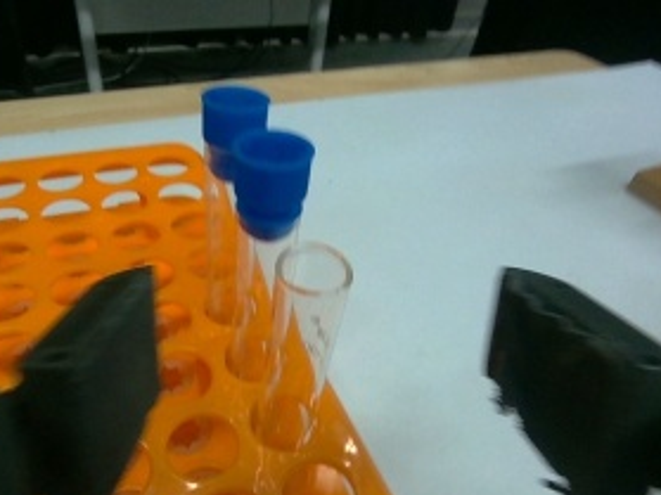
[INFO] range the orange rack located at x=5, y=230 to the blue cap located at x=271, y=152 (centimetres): 13.0
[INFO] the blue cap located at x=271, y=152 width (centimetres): 1.4
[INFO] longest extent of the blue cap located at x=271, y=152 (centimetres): 2.2
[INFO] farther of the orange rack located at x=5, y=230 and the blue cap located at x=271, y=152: orange rack
